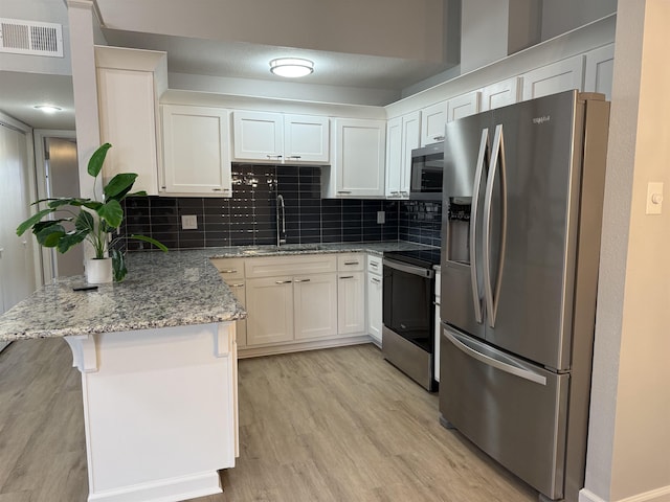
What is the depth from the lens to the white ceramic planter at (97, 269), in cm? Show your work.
Opposite edges: (99, 258), (99, 284)
Real size across the view ≈ 14.3 cm
Apparent size = 284 - 258 = 26 px
Focal length ≈ 440 px
Depth = focal length * real size / apparent size = 440 * 14.3 / 26 = 242.0 cm
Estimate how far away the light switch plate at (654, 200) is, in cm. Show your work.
Opposite edges: (655, 182), (653, 215)
Real size across the view ≈ 13.0 cm
Apparent size = sqrt((655 - 653)^2 + (215 - 182)^2) = 33 px
Depth = focal length * real size / apparent size = 440 * 13.0 / 33 = 173.3 cm
